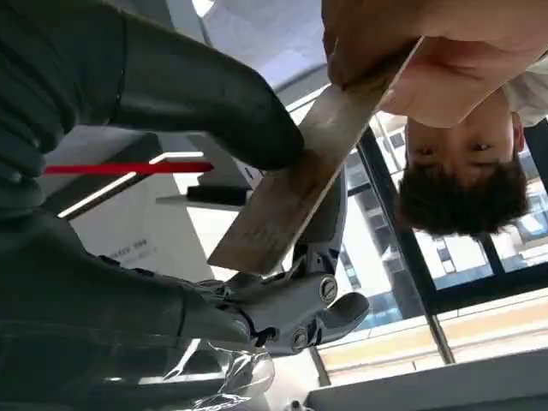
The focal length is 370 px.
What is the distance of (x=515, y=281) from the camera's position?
3.082 metres

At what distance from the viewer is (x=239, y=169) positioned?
4.097ft

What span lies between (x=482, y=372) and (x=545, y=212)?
1.450m

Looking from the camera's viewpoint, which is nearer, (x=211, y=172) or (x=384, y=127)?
(x=211, y=172)

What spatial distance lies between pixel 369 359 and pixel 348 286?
0.841 metres

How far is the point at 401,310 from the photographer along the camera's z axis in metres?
3.805

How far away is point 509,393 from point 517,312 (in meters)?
0.878

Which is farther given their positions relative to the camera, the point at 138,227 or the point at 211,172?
the point at 138,227

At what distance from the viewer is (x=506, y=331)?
129.92 inches

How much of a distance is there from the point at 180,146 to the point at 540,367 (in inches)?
140.06

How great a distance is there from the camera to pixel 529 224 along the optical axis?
3073mm

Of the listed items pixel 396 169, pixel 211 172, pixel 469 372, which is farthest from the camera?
pixel 396 169

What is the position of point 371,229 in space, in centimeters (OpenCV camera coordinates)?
(104.5, 26.2, 390.9)

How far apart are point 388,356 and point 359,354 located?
1.068ft

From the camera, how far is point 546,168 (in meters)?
2.933

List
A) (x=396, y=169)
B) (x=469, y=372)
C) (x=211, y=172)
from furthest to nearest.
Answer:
(x=396, y=169) > (x=469, y=372) > (x=211, y=172)

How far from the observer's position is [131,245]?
12.130 ft

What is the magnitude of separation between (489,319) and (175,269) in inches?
118.05

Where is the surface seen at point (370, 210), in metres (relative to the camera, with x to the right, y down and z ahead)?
(1.032, 0.050, 3.894)

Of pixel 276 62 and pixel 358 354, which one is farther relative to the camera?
pixel 358 354

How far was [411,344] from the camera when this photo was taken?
3780mm

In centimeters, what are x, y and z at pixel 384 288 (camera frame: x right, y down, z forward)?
(118.1, 88.5, 388.3)

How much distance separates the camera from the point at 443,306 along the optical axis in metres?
3.429
